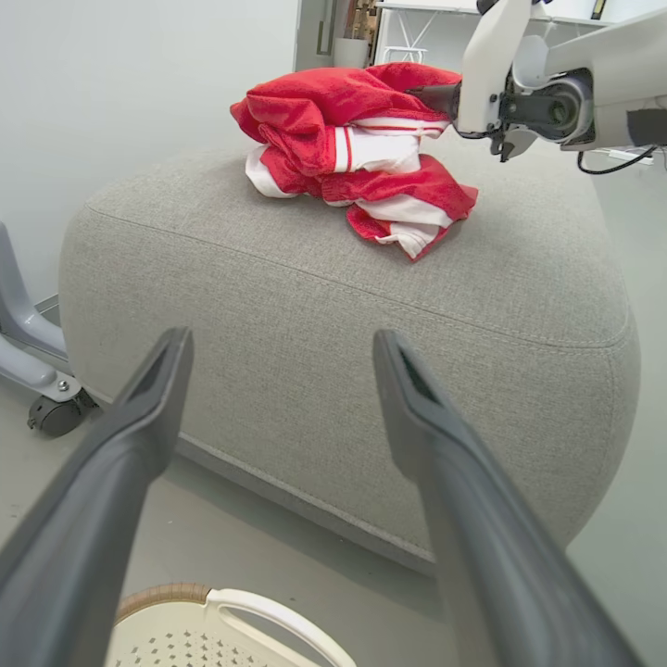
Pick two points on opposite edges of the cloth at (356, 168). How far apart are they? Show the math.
Physical size ~ 14.5 cm
Edge pixels: (341, 68), (367, 238)
Size in pixels = sqrt((367 - 341)**2 + (238 - 68)**2) = 172 px
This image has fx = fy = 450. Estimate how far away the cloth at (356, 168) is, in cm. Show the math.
Distance from the camera = focal length * physical size / size in pixels = 450 * 14.5 / 172 = 37.9 cm
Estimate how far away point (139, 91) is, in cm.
81.0
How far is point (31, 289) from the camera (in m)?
0.728
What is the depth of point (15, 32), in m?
0.582
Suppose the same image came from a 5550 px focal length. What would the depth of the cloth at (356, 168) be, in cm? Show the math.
Distance from the camera = focal length * physical size / size in pixels = 5550 * 14.5 / 172 = 467.9 cm
